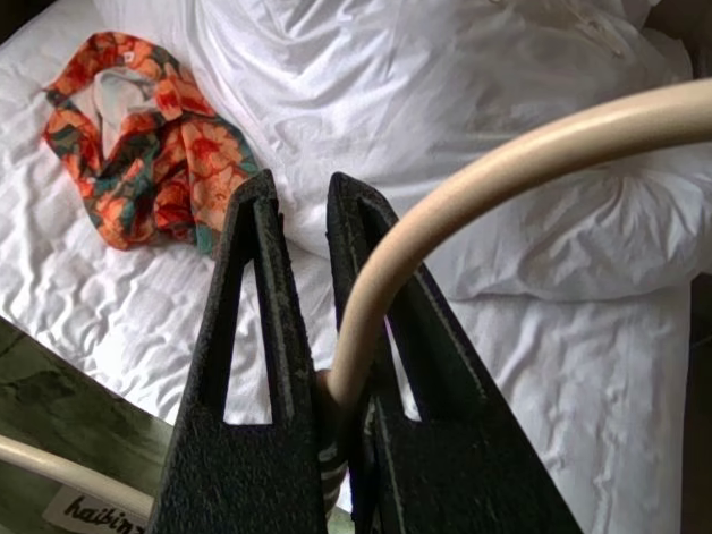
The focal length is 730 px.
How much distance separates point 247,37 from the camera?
0.99 metres

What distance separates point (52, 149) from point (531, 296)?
0.74m

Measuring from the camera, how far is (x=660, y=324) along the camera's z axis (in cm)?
112.5

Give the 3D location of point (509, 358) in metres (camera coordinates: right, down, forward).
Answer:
(0.198, 0.120, 1.015)

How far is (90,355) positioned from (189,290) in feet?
0.52

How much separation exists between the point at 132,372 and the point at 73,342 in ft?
0.28

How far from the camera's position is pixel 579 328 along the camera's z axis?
3.531ft

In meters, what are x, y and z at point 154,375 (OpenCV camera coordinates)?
(-0.249, 0.133, 0.881)

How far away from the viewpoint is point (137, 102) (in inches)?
40.51

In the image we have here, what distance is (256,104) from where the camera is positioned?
39.55 inches

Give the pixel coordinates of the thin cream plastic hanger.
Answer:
[612, 127]

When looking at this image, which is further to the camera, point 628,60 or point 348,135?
point 628,60

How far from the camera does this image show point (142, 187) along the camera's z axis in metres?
0.95

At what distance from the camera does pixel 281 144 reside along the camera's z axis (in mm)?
987

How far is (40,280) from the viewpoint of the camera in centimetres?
92.2

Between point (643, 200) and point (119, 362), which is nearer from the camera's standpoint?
point (119, 362)

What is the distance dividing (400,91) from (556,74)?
0.746ft
